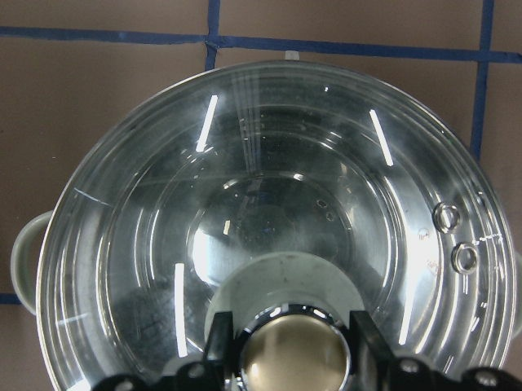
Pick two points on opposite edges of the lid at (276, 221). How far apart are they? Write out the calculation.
True size ~ 22.9 cm
Edges: (48, 229), (503, 214)
Size in pixels = sqrt((503 - 48)**2 + (229 - 214)**2) = 455 px
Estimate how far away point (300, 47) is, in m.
0.329
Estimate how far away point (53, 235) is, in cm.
18.9
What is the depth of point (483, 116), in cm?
33.7
